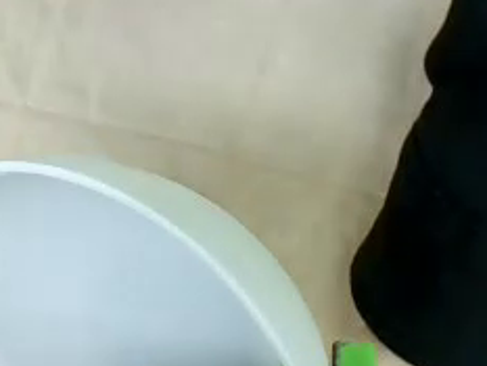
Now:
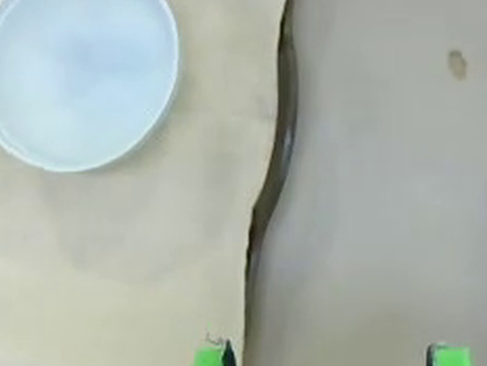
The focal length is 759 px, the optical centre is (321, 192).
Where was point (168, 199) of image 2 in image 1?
[300, 249]
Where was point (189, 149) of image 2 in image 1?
[331, 196]
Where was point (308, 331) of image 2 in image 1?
out of view
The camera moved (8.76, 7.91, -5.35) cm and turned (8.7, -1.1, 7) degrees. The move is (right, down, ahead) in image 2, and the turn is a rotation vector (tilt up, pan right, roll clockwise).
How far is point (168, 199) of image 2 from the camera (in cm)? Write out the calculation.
Same point in image 1: (300, 249)
Lens distortion: small
Without the rotation = (300, 249) rotated by (-8.7, 1.1, -7) degrees = (329, 368)
Shift in y = 368 − 199 = 169 px
Pixels from centre = 368 − 192 = 176 px
Depth = (focal length × move down − pixels from centre × move ahead) ÷ shift = (759 × 7.91 − 176 × (-5.35)) ÷ 169 = (6003.69 − (-941.6)) ÷ 169 = 6945.29 ÷ 169 = 41.1 cm
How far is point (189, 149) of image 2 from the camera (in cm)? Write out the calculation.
Same point in image 1: (331, 196)
Lens distortion: small
Without the rotation = (331, 196) rotated by (-8.7, 1.1, -7) degrees = (353, 310)
Shift in x = 353 − 189 = 164 px
Pixels from centre = 353 − 321 = 32 px
Depth = (focal length × move right − pixels from centre × move ahead) ÷ shift = (759 × 8.76 − 32 × (-5.35)) ÷ 164 = (6648.84 − (-171.2)) ÷ 164 = 6820.04 ÷ 164 = 41.6 cm
